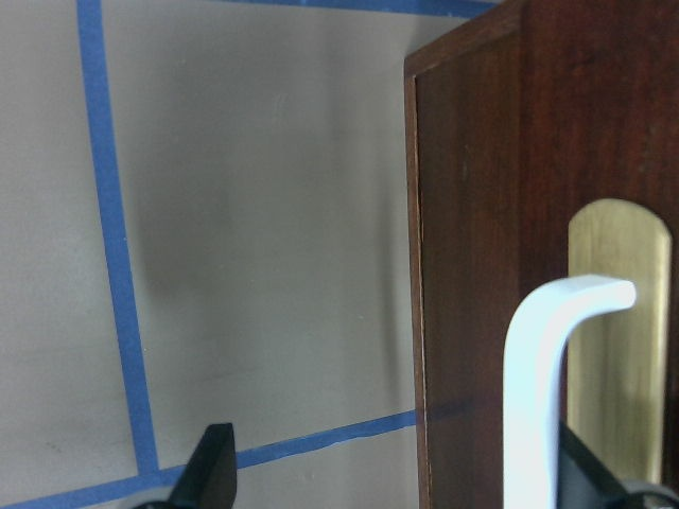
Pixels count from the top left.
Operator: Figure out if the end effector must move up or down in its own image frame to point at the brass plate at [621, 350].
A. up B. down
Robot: A
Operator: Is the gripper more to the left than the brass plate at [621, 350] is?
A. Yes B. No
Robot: A
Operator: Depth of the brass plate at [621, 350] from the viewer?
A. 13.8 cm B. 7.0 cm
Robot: A
